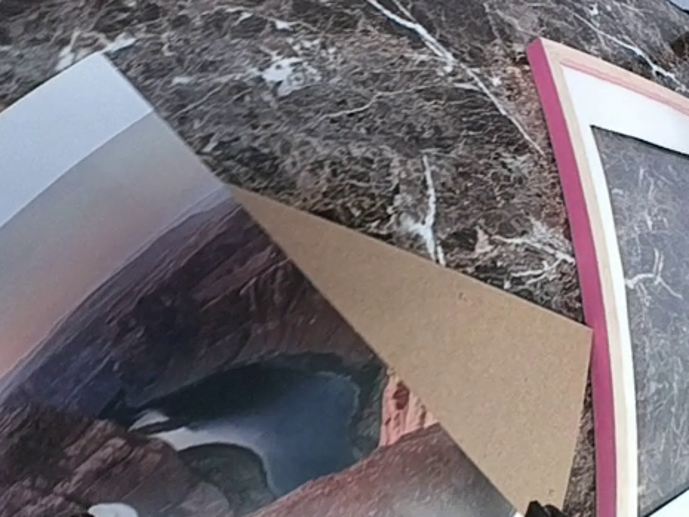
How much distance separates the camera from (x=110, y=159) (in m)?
0.217

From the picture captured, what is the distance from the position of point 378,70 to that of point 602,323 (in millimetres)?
216

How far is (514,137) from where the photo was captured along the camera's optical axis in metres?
0.330

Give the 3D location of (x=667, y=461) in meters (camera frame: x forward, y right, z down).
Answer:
(0.338, 0.269, 0.161)

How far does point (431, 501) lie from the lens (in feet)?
0.796

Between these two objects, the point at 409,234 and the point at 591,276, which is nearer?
the point at 409,234

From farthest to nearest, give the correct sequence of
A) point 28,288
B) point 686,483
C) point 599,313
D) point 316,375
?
point 686,483
point 599,313
point 316,375
point 28,288

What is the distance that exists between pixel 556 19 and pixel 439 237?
26.6cm

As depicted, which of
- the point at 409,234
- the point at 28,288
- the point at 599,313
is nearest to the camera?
the point at 28,288

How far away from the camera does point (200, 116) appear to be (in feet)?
0.797

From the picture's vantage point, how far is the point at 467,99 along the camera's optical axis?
319mm

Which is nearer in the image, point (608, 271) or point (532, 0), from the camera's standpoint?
point (608, 271)

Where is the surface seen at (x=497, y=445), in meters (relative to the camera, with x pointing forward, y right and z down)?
(0.266, 0.088, 0.104)

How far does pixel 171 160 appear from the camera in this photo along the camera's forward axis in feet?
0.748

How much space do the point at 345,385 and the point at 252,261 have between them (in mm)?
74

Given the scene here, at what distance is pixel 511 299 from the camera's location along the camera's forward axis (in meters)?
0.289

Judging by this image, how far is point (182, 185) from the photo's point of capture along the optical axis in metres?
0.228

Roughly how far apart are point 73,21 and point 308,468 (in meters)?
0.259

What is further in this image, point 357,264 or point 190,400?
point 357,264

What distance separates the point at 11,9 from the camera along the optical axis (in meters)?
0.211

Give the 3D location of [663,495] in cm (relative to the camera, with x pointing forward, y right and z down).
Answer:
(33.0, 26.5, 18.8)

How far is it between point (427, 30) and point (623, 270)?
0.227 metres

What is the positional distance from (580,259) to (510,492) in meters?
0.161
